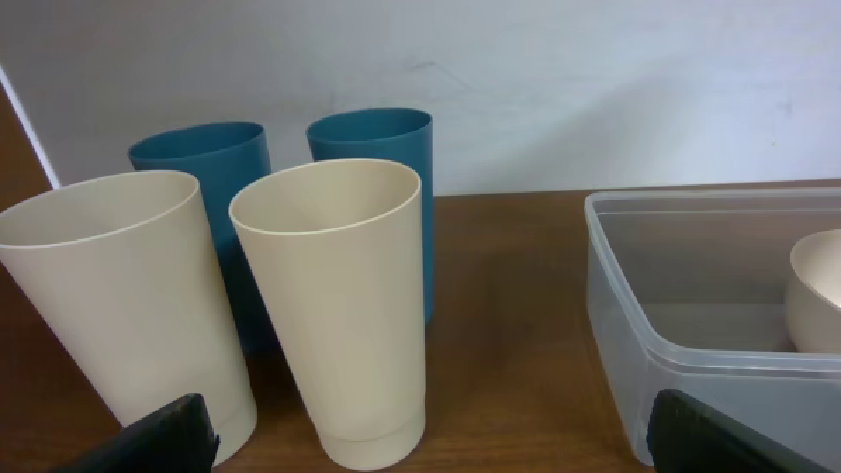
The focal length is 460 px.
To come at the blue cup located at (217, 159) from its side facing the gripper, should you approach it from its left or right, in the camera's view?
right
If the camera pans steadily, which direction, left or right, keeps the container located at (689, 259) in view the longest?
right
